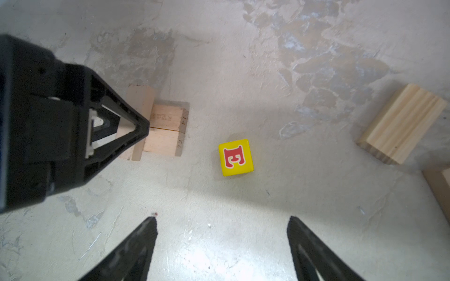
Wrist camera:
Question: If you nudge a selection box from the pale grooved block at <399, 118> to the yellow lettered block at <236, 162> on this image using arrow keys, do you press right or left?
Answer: Left.

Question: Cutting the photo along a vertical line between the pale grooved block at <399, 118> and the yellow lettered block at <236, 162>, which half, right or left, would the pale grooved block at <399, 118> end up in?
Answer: Right.

